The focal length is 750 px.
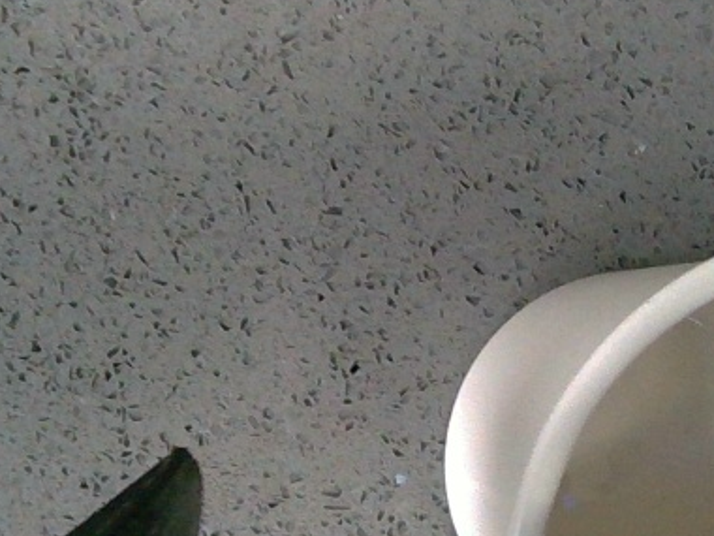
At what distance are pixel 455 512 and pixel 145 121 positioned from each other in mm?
109

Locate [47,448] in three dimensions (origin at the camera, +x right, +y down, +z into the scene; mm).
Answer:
(-68, 40, 166)

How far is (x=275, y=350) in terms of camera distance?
0.170 metres

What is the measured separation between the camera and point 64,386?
0.550 feet

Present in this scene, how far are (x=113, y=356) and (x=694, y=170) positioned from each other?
142 millimetres

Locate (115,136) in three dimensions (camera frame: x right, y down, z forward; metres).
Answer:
(-0.053, -0.029, 0.172)

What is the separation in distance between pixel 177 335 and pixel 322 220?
0.041 metres

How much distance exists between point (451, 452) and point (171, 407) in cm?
6.3

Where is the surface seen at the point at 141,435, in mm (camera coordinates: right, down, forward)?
(-48, 37, 167)

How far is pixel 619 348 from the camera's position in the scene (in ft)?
0.281

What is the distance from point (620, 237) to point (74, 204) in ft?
0.411

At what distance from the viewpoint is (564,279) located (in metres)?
0.176

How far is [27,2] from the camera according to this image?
0.571ft

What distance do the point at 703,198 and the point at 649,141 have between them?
0.019 meters

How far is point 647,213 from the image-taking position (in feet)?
0.579

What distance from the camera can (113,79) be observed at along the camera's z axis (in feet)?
0.568

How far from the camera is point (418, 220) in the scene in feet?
0.568

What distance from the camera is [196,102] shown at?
17.3 cm
